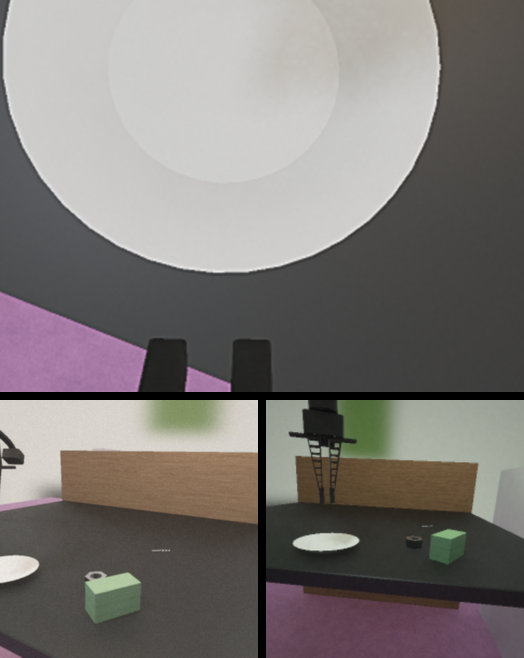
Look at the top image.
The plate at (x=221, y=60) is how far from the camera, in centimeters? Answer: 23.4 cm
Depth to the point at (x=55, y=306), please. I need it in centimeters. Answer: 28.3 cm
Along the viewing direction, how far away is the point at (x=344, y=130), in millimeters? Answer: 242 mm
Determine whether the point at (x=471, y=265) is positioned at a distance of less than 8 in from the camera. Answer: no
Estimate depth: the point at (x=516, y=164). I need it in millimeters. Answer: 258 mm
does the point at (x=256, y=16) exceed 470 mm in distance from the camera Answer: no
